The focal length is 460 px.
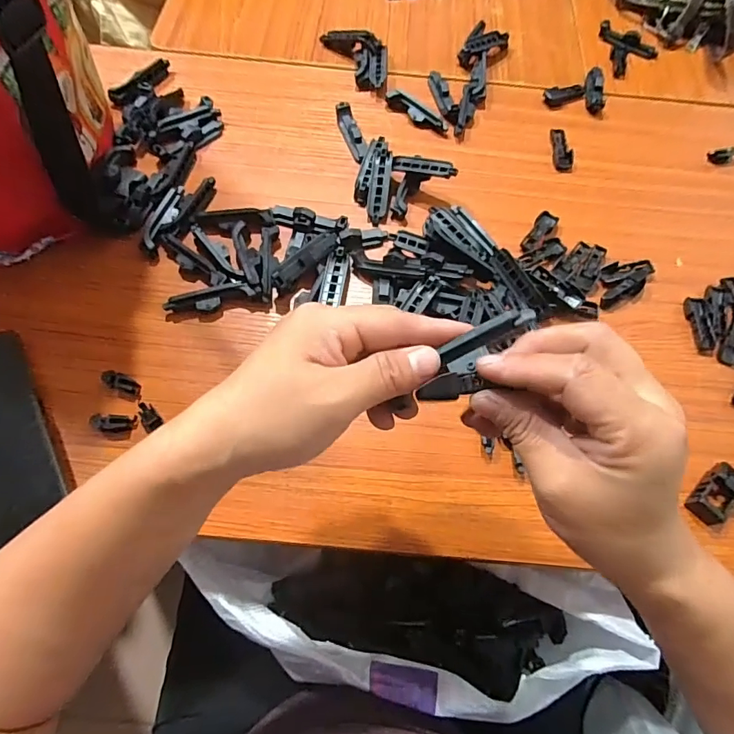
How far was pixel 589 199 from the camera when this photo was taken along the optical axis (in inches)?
17.99

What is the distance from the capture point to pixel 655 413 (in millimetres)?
166

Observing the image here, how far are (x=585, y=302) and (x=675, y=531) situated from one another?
26.2cm

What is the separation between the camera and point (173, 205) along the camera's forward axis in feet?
1.39

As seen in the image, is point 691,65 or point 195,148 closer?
point 195,148

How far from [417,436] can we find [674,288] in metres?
0.28

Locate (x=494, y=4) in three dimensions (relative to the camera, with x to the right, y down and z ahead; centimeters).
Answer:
(16.4, -46.5, 58.9)

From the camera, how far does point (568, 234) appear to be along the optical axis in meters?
0.44

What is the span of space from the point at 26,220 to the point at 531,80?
0.54m

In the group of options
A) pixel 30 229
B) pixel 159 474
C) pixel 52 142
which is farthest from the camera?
pixel 30 229

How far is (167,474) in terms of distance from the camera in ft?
0.62

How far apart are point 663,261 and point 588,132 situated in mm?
171

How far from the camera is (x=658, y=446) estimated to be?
0.16 meters

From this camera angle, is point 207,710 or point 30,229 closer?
point 30,229

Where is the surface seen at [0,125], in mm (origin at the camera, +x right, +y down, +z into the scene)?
(-248, -163, 317)

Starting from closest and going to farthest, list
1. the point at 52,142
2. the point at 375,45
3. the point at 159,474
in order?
the point at 159,474 < the point at 52,142 < the point at 375,45

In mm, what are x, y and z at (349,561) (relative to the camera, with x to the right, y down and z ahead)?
(-16, 179, 427)

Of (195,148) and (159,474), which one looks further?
(195,148)

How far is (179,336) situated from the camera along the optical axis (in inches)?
15.23

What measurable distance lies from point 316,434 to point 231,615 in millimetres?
264

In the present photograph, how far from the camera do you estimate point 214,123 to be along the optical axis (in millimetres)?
473

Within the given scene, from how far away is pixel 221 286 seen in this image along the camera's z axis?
392 millimetres

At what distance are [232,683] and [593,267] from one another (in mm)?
522
